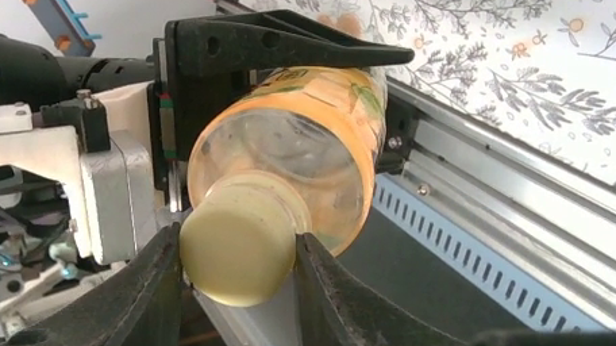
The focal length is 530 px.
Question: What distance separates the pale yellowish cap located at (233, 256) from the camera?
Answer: 136 millimeters

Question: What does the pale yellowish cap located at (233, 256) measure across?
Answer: 30 millimeters

